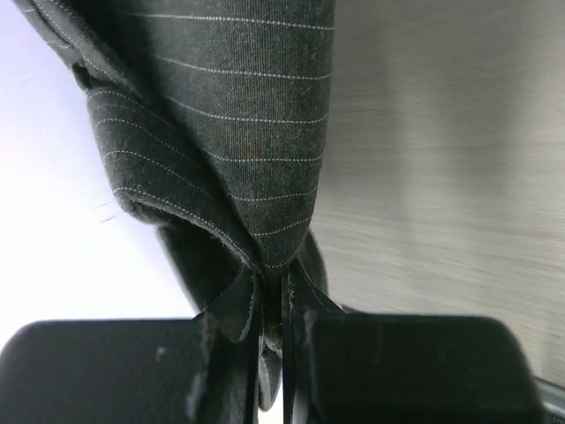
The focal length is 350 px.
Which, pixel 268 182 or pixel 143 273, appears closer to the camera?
pixel 268 182

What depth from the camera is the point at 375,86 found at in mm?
260

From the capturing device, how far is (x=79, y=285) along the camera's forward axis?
31.5 cm

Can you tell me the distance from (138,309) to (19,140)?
187 millimetres

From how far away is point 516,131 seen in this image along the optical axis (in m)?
0.21

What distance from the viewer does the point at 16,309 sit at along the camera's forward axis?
0.938ft

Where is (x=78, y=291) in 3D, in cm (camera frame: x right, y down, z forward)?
(-18.8, 7.1, 31.5)

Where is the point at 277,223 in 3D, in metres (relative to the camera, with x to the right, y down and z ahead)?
(-0.002, 0.003, 0.114)

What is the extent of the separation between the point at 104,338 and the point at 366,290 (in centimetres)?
41.7

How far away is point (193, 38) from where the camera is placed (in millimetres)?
106

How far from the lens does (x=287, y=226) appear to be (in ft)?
0.38

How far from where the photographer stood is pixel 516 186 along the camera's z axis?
230 millimetres

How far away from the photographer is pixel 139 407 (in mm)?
29

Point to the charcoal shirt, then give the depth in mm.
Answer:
[238, 132], 109 mm

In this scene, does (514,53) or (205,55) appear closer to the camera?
(205,55)

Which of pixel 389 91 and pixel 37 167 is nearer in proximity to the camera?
pixel 389 91

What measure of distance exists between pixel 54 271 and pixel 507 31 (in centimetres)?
37.4

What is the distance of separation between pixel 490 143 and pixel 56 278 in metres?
0.36
